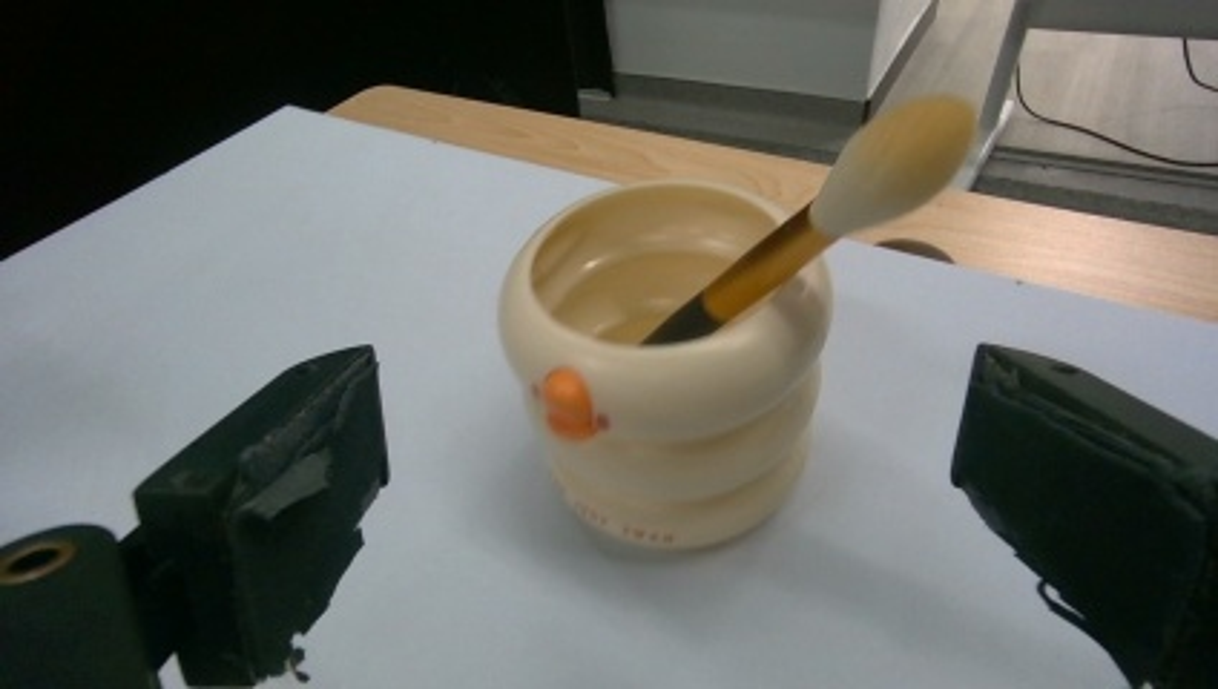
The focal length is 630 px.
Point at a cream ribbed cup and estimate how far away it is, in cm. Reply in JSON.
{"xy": [665, 411], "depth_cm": 16.2}
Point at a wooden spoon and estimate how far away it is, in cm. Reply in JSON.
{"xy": [814, 222], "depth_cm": 14.0}
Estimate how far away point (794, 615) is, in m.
0.20
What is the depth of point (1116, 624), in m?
0.07
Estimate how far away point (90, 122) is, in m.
0.91
